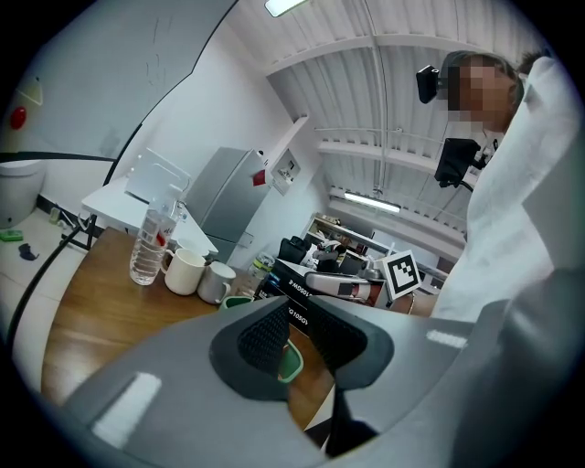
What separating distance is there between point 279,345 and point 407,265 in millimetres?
221

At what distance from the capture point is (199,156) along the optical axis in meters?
1.259

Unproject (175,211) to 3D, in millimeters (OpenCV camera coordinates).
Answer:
(-252, -45, 241)

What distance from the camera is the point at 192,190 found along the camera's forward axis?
4.046 feet

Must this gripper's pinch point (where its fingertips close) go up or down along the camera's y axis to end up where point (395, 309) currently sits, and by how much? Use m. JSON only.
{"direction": "down", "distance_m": 0.081}

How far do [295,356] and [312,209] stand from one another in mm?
3352

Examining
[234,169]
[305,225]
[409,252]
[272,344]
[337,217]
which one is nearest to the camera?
[272,344]

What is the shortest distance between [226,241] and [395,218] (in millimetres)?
3989

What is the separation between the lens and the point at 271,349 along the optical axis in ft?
0.265

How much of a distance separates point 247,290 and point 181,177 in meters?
0.735

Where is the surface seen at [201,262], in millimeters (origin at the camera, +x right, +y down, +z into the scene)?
(-245, 81, 323)

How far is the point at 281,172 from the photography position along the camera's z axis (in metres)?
2.130

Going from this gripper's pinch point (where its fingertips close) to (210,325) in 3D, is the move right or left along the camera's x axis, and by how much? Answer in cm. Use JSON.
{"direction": "left", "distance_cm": 5.3}

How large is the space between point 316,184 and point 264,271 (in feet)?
10.264

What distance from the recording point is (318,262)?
1954mm

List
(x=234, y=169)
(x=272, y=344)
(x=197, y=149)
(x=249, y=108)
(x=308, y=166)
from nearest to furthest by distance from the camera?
(x=272, y=344) → (x=234, y=169) → (x=197, y=149) → (x=249, y=108) → (x=308, y=166)

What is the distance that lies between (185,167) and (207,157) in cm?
28.6

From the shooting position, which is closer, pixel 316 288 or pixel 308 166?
pixel 316 288

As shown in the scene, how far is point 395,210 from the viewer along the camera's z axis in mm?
2426

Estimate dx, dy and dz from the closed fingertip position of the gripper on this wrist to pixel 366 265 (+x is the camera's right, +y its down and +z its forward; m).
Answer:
(0.130, 0.009, 0.128)

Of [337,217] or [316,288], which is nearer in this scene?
[316,288]

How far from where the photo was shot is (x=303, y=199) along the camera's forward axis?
295.7 centimetres

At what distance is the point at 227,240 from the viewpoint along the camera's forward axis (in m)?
1.291

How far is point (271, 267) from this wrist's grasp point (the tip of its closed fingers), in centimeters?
31.4

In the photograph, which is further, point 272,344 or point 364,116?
point 364,116

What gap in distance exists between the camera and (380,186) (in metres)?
2.329

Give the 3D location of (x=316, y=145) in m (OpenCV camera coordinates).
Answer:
(0.481, -1.824, 2.594)
